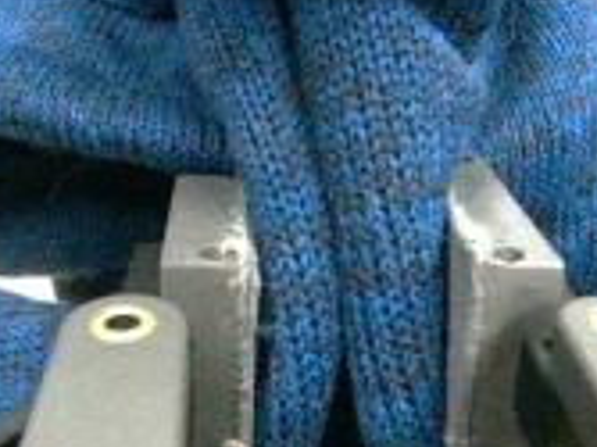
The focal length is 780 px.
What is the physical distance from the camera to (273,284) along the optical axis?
8.4 cm

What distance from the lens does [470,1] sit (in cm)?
8.7

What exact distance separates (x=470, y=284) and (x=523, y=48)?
0.04 metres

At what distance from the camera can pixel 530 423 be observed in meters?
0.08

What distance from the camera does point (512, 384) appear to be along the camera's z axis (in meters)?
0.08

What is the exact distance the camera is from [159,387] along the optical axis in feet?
0.21

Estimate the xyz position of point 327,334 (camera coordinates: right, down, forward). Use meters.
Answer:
(0.003, 0.012, 0.085)

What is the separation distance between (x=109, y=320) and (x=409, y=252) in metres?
0.03

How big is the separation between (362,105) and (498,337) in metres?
0.03

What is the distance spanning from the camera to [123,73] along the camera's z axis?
93 mm

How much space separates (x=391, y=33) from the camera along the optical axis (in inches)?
3.30

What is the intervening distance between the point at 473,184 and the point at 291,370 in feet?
0.10

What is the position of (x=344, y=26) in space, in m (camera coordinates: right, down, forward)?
(0.005, -0.022, 0.084)

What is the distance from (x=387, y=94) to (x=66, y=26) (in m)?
0.04

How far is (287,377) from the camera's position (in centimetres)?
8.5

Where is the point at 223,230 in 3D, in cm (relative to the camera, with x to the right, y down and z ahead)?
(-0.8, 0.1, 8.3)

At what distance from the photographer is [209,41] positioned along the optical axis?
89 millimetres
